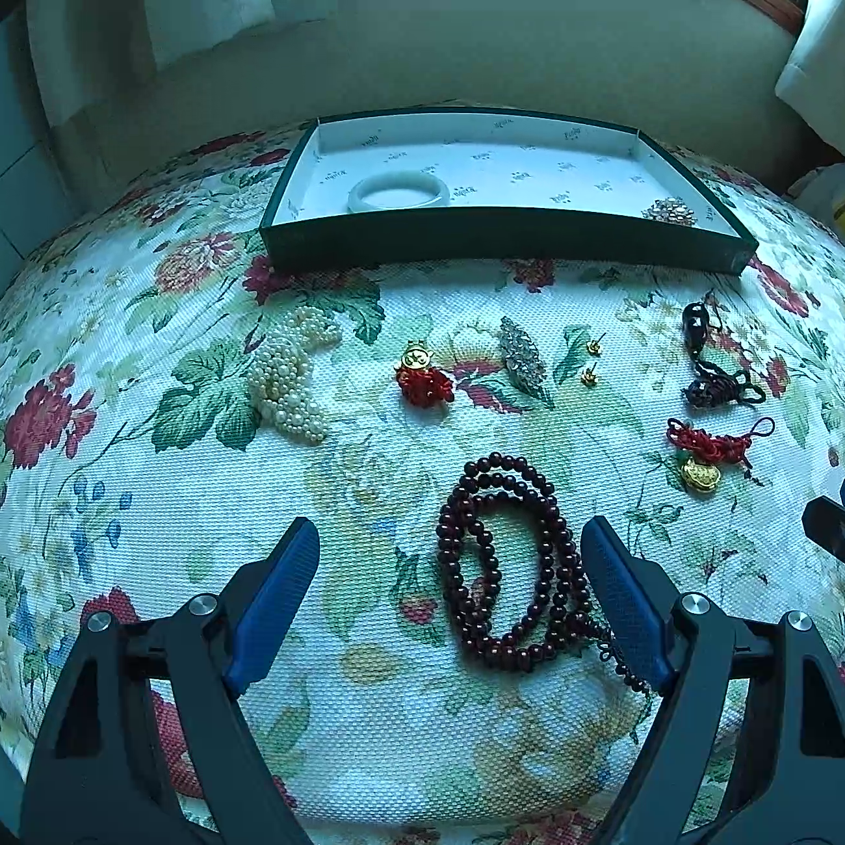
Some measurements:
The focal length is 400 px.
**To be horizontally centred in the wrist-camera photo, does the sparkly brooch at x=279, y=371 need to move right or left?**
right

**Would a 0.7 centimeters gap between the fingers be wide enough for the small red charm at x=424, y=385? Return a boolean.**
false

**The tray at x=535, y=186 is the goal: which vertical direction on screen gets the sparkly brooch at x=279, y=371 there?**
up

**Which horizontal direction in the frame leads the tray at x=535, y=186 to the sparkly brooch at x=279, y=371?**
left

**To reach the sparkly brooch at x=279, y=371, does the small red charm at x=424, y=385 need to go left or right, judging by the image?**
left

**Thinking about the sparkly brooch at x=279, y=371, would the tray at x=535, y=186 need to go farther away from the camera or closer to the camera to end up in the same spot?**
closer

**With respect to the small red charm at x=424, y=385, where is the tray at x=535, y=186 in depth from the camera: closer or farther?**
farther

